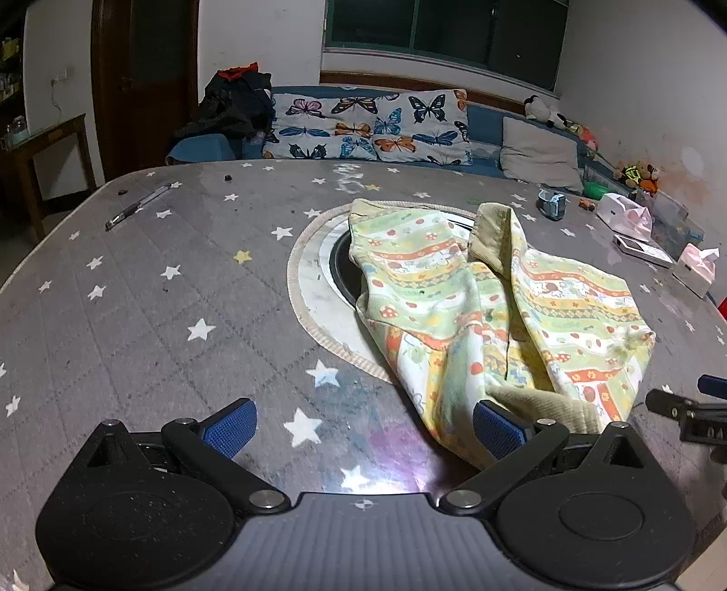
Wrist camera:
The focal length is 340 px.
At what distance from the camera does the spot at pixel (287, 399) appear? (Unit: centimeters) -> The spot at pixel (287, 399) sits about 21 cm away.
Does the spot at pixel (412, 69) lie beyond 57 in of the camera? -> yep
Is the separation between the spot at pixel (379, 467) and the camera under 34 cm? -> yep
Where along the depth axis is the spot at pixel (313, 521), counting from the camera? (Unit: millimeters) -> Estimated at 54 mm.
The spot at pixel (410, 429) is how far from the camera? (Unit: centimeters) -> 20 cm, roughly.
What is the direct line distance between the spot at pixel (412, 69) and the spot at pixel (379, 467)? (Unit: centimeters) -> Close to 270 cm.
